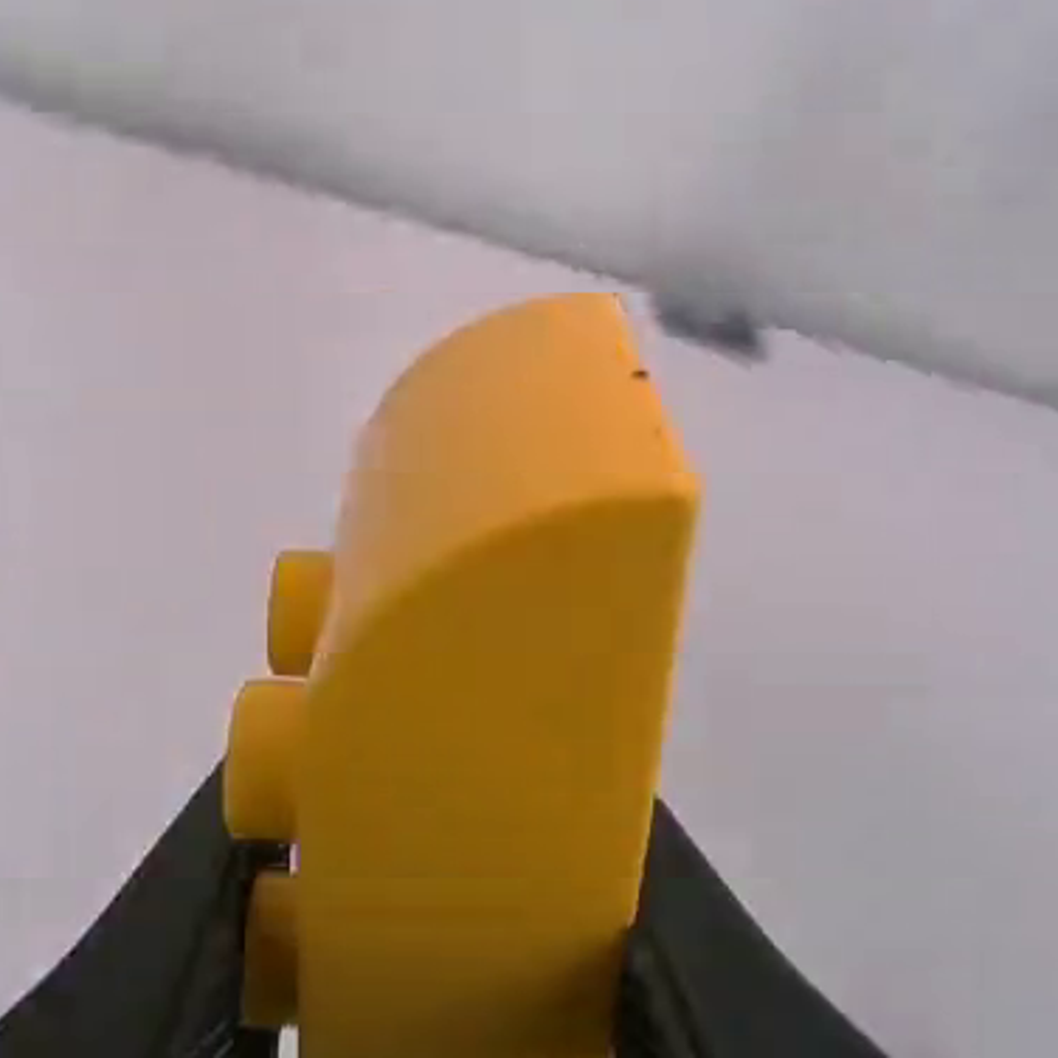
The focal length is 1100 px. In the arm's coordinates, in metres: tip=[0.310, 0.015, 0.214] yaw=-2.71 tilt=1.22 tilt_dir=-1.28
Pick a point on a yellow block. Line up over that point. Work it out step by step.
Yellow block: at (491, 724)
Going straight down, the gripper lands at: (420, 792)
Offset right in the image ≈ -0.007 m, ignoring height (the point only appears right of the landing spot because of the viewpoint)
Offset up in the image ≈ -0.008 m, ignoring height (the point only appears above the landing spot because of the viewpoint)
Image right, in the arm's axes = (cos(yaw), sin(yaw)) = (cos(-2.71), sin(-2.71)) = (-0.908, -0.418)
Image up, in the arm's axes = (-sin(yaw), cos(yaw)) = (0.418, -0.908)
Move = offset right × image right + offset up × image up = -0.007 × (-0.908, -0.418) + (-0.008) × (0.418, -0.908) = (0.003, 0.010) m
Target = tip + move = (0.310, 0.015) + (0.003, 0.010) = (0.313, 0.025) m
Distance to move = √(0.003² + 0.010²) = 0.010 m
Lined up already (within 0.02 m)? 0.010 < 0.02, so yes
